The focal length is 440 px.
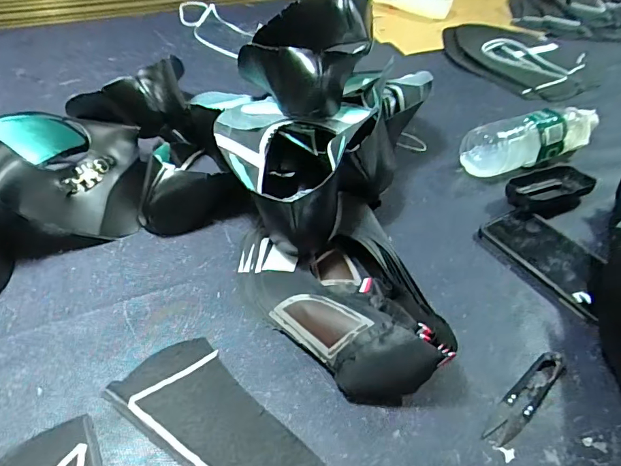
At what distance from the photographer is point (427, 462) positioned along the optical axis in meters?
0.316

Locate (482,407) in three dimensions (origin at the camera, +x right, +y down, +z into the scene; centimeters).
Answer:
(13.6, 13.8, 34.9)

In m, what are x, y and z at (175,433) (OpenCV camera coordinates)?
(-0.098, 0.145, 0.320)

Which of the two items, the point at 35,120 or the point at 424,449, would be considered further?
the point at 35,120

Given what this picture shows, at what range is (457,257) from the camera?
0.472 meters

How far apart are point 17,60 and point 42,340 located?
1.967ft

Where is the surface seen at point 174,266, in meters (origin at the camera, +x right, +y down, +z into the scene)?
(-0.136, 0.034, 0.442)

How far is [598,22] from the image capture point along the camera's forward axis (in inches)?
38.18

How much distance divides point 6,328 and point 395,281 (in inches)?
13.18

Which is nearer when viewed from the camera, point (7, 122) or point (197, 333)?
point (197, 333)

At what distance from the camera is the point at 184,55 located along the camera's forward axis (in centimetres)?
79.1

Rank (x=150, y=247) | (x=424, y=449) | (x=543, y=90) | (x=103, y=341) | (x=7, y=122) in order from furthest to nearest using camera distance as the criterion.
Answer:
(x=543, y=90) → (x=7, y=122) → (x=150, y=247) → (x=103, y=341) → (x=424, y=449)

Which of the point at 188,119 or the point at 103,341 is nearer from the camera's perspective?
the point at 103,341

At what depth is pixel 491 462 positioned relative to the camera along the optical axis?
319 mm

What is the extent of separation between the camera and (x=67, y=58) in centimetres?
75.8

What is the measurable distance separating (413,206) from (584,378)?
24.9cm

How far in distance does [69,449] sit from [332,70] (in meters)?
0.429

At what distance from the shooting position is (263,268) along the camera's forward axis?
428 mm

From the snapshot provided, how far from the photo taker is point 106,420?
323 mm

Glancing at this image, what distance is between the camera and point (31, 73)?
713 mm

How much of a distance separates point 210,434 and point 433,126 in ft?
1.783

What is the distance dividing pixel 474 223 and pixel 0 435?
0.479m

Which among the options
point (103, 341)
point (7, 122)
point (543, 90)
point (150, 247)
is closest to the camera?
point (103, 341)
